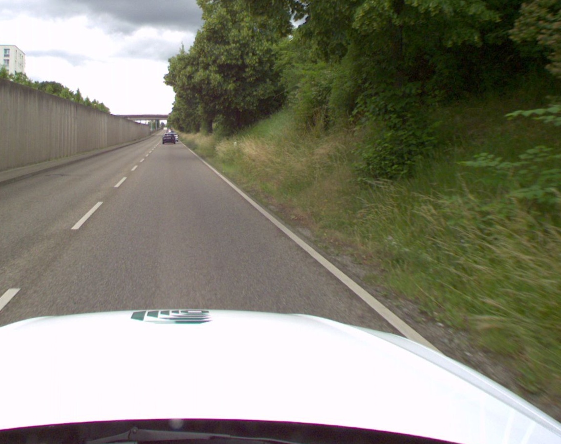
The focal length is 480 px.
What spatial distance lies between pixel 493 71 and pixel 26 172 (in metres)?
14.0

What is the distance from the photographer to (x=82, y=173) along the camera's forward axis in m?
17.1

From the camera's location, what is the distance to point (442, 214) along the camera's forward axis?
624 cm

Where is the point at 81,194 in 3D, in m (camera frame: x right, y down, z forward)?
(-5.03, -0.59, 11.40)

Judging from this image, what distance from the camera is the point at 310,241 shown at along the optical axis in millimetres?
7035

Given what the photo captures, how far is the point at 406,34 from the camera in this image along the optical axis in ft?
29.7

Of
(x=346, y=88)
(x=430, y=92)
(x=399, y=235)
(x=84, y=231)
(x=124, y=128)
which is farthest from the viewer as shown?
(x=124, y=128)

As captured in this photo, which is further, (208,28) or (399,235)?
(208,28)

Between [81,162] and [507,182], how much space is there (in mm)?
21802

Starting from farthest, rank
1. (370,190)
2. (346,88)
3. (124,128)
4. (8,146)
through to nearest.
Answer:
(124,128), (8,146), (346,88), (370,190)

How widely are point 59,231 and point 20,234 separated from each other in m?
0.58

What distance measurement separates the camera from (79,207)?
9.22m

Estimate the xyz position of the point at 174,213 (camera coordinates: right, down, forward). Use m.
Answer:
(-2.02, -0.13, 8.88)

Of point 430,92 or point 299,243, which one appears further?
point 430,92

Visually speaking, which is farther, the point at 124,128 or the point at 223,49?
the point at 124,128

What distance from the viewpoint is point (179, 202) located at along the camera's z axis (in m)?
10.3

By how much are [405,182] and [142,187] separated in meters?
7.19

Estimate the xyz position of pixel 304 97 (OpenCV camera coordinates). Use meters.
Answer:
(0.73, -4.20, 16.58)

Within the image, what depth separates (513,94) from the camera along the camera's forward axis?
984cm

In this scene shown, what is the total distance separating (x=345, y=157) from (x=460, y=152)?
12.2 ft

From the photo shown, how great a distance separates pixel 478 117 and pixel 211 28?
62.5 feet

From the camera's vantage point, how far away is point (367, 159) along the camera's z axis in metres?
9.23

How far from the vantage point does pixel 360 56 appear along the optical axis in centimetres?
1313
